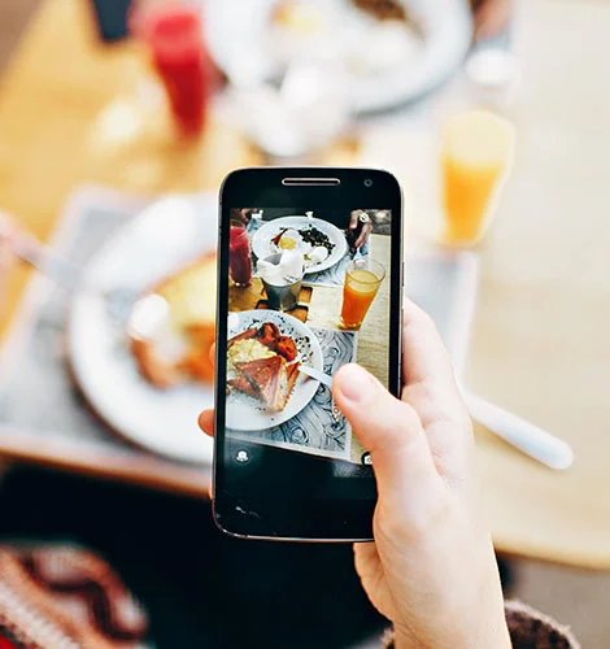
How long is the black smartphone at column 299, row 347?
142 millimeters
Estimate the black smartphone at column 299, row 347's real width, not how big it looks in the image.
69 millimeters
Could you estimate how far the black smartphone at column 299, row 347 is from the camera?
443 millimeters
